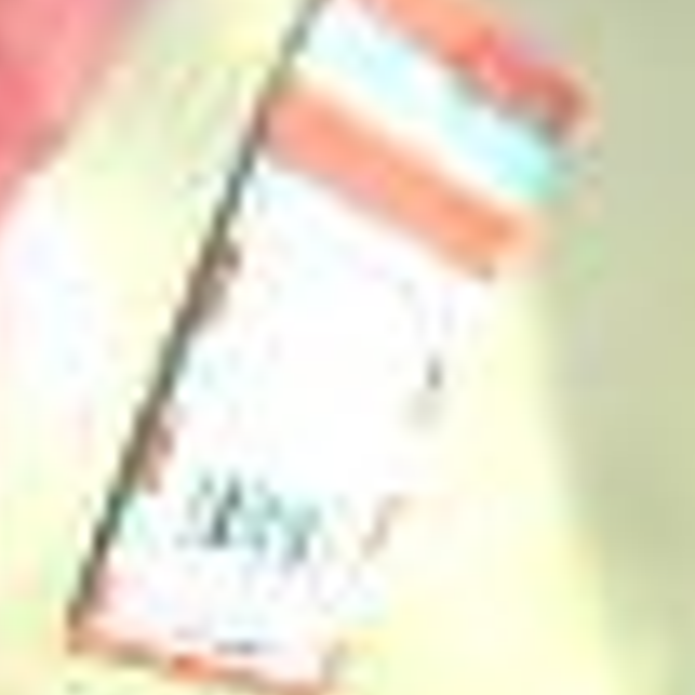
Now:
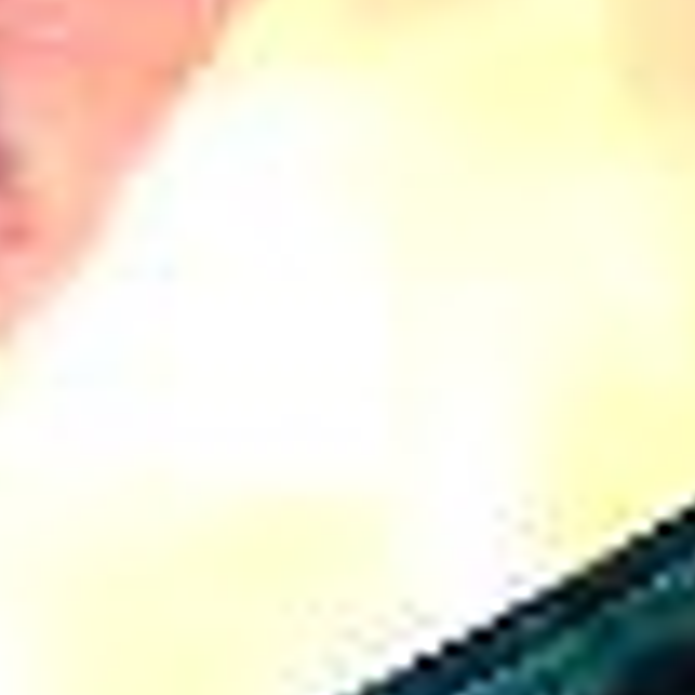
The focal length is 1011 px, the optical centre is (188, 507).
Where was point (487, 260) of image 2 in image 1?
[532, 191]
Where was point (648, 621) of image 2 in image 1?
out of view
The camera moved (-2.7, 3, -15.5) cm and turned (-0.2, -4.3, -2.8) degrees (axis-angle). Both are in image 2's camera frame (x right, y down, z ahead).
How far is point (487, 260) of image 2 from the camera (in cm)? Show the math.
Match in image 1: (532, 191)
Lens distortion: too large to triangulate
Depth ≈ 28.7 cm
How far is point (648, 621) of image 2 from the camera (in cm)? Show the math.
Match in image 1: out of view, so can't triangulate
Depth ≈ 41.8 cm
